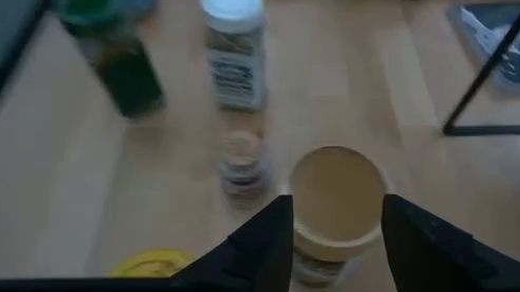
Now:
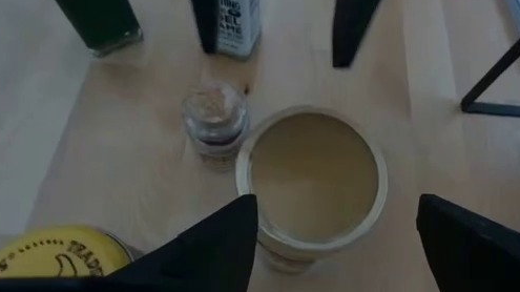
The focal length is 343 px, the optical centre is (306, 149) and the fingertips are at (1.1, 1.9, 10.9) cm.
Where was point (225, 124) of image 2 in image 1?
[252, 166]
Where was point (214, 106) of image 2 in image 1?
[242, 152]
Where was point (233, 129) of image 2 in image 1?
[257, 170]
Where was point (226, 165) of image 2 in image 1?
[251, 203]
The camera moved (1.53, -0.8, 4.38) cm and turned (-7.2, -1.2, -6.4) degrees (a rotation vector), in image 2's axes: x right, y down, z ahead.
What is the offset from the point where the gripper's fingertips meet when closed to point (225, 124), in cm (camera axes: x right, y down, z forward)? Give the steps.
In image 1: (252, 166)
Lens distortion: small
With the camera's turn undone = (252, 166) rotated by (7.2, 1.2, 6.4) degrees = (260, 117)
Shift in x = 260 - 225 = 35 px
Pixels from centre = 260 - 306 = -46 px
Depth = (focal length × move right - pixels from centre × move ahead) / shift = (343 × 1.53 - (-46) × 4.38) / 35 = (524.79 - (-201.48)) / 35 = 726.27 / 35 = 20.8 cm
Right of the camera = (x - centre x) × depth / focal length = (225 - 306) × 20.8 / 343 = -4.9 cm
Down from the camera = (y - centre y) × depth / focal length = (124 - 149) × 20.8 / 343 = -1.5 cm
From the fingertips = (right, down, depth) - fingertips = (-4.9, -1.5, 20.8) - (1.1, 1.9, 10.9) = (-6.0, -3.4, 9.9) cm
Between the fingers? no
